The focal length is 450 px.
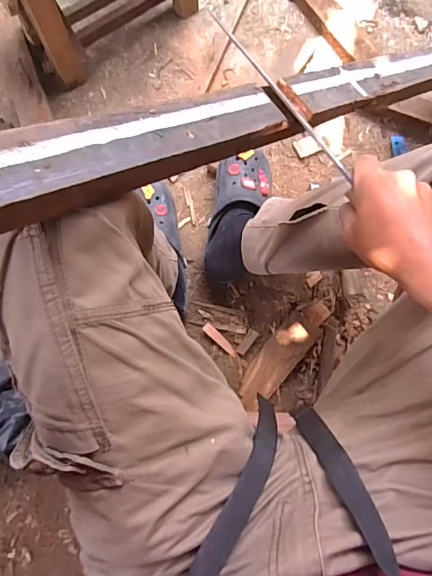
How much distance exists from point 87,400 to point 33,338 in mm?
60

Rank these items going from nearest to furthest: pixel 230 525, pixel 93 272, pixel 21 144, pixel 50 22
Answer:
pixel 21 144 < pixel 93 272 < pixel 230 525 < pixel 50 22

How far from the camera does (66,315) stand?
327mm

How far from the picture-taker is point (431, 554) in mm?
376

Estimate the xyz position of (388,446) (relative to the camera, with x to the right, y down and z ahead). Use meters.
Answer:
(0.151, 0.135, 0.418)

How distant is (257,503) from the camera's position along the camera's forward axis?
0.417m

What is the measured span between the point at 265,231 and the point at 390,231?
31.4 centimetres

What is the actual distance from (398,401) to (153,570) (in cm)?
25.2

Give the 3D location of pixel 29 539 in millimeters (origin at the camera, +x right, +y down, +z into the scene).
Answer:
(-287, 378, 764)

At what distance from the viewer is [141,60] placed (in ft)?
2.974

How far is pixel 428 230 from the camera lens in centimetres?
34.7

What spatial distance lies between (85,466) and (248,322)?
50.1cm

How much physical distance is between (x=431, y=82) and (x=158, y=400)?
54.7 centimetres

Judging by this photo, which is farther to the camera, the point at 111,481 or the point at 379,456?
the point at 379,456

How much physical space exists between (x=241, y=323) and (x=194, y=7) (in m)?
0.683

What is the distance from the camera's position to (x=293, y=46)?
2.787 feet

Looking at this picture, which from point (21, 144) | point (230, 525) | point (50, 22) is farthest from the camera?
point (50, 22)

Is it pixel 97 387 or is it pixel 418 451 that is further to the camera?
pixel 418 451

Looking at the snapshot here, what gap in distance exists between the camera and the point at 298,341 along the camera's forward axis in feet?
2.551

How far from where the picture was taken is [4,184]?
0.268 meters

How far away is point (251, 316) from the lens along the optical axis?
821mm

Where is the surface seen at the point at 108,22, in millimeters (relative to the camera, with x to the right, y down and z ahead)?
(-226, -558, 886)
